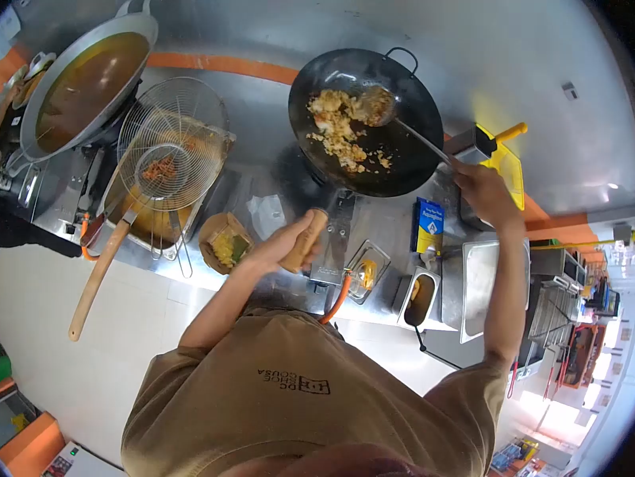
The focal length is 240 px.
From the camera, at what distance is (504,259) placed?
11.25 inches

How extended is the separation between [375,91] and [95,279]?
2.537ft

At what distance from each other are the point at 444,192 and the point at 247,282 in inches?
30.68

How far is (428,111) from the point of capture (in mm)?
521

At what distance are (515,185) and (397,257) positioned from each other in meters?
0.631

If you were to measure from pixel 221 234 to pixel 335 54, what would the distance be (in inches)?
20.84

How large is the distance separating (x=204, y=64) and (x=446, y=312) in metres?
1.270

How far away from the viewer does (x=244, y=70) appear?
0.721 meters

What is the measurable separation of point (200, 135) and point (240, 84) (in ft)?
0.987

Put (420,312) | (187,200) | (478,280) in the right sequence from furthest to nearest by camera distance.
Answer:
(478,280)
(420,312)
(187,200)

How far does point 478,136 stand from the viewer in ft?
1.905

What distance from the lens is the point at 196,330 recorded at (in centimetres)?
37.4

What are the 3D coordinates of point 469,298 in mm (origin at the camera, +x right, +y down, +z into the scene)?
(611, 234, 810)

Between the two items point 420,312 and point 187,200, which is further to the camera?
point 420,312

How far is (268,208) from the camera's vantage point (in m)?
0.618

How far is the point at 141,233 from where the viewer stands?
0.479 metres

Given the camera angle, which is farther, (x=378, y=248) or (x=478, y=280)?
(x=478, y=280)

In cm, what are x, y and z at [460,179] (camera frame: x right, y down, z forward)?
(24.1, -9.7, 34.8)

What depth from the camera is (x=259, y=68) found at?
0.716 metres

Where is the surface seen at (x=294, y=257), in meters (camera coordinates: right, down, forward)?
(-0.041, 0.033, 0.431)

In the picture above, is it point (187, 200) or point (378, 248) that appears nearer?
point (187, 200)

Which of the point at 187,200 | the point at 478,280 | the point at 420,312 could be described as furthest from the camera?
the point at 478,280

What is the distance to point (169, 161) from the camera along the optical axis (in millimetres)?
499
